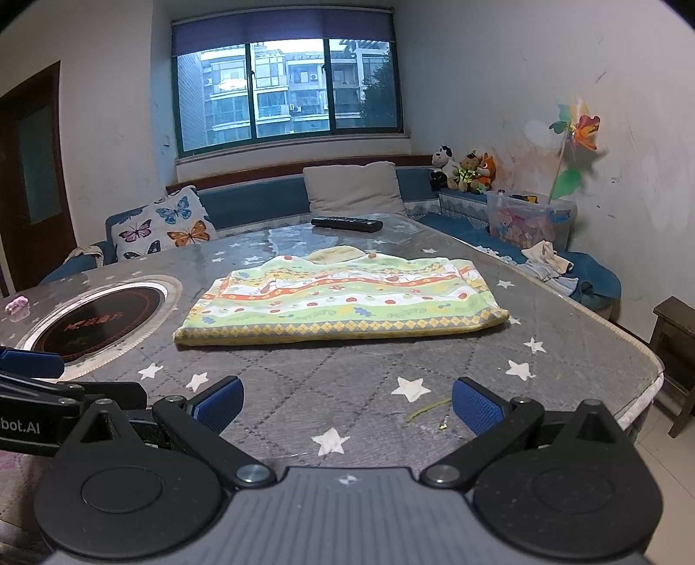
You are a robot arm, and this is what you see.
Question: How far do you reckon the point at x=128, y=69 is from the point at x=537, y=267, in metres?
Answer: 2.7 m

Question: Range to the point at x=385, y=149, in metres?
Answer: 2.7 m

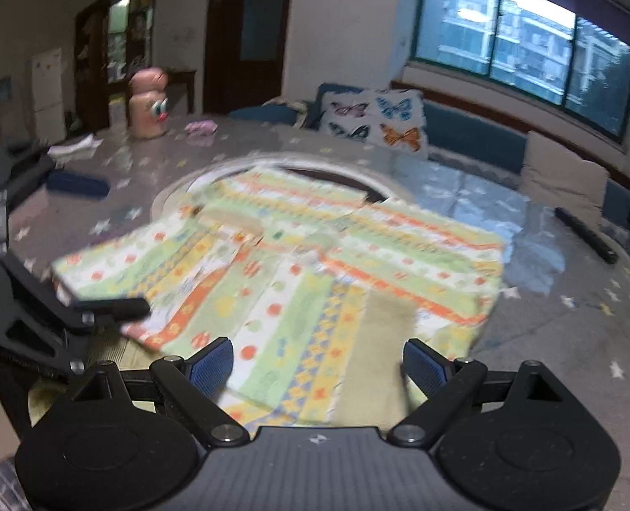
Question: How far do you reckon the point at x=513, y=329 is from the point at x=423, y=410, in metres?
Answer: 0.2 m

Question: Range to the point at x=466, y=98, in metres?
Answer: 2.0 m

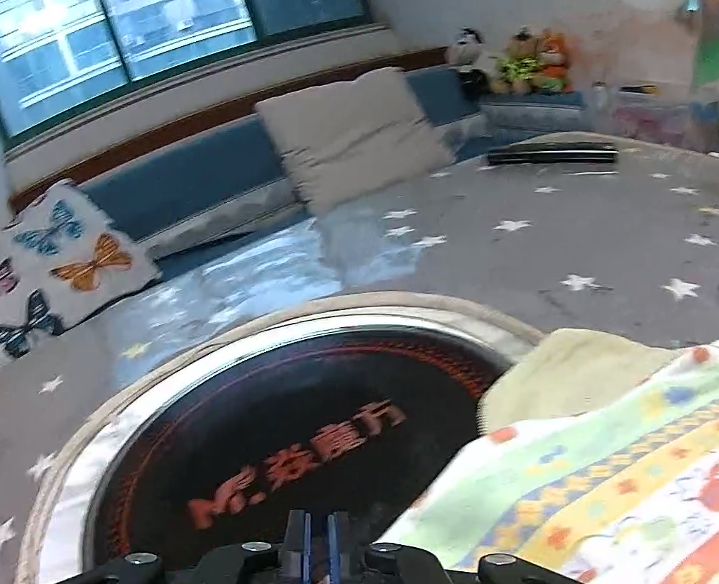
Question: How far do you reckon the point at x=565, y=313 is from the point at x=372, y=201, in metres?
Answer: 0.3 m

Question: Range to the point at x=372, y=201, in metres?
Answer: 0.6 m

